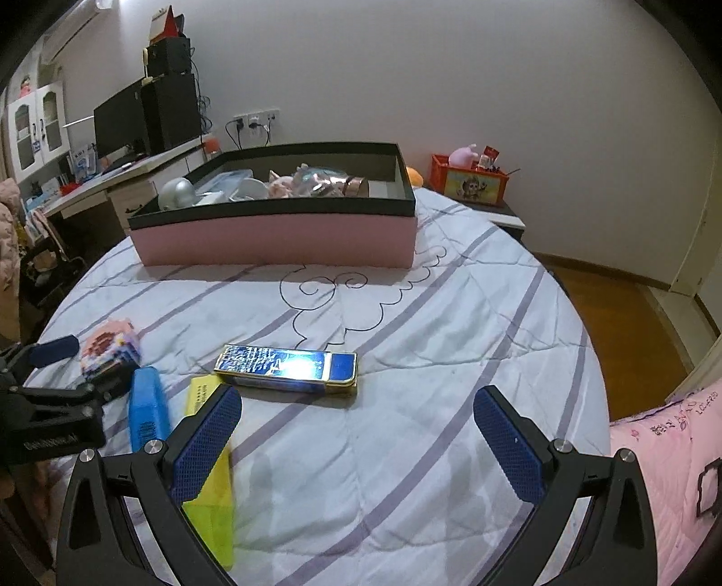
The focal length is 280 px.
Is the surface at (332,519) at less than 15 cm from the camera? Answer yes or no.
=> yes
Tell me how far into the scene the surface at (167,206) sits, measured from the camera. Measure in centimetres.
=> Maybe 22.6 cm.
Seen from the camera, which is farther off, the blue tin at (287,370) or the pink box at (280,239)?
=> It's the pink box.
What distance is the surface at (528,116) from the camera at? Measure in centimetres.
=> I'd say 91.2 cm.
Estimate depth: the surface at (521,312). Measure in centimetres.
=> It's roughly 17.9 cm from the lens.
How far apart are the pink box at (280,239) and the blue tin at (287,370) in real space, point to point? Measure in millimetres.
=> It comes to 115 mm.
